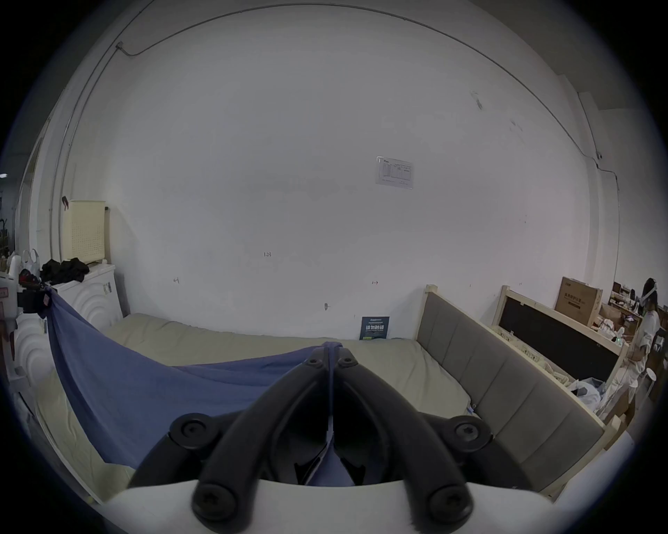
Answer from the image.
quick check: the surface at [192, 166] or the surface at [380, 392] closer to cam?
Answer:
Of the surface at [192, 166] and the surface at [380, 392], the camera is closer to the surface at [380, 392].
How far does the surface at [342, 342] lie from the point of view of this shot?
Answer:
In this image, the depth of the surface at [342, 342] is roughly 112.7cm.
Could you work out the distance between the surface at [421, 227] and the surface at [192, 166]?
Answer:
A straight line from the surface at [421, 227] to the surface at [192, 166] would be 144.8cm long.
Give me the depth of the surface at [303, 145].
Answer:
In camera coordinates, the surface at [303, 145] has a depth of 94.8cm.
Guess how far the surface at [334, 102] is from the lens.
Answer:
In camera coordinates, the surface at [334, 102] has a depth of 89.8cm.
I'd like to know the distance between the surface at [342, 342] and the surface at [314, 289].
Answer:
The estimated distance from the surface at [314, 289] to the surface at [342, 342] is 36.2cm.
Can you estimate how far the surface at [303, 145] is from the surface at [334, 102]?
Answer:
A straight line from the surface at [334, 102] to the surface at [303, 145] would be 34.8cm long.
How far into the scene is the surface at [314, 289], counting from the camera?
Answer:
The surface at [314, 289] appears at a camera distance of 111.2cm.
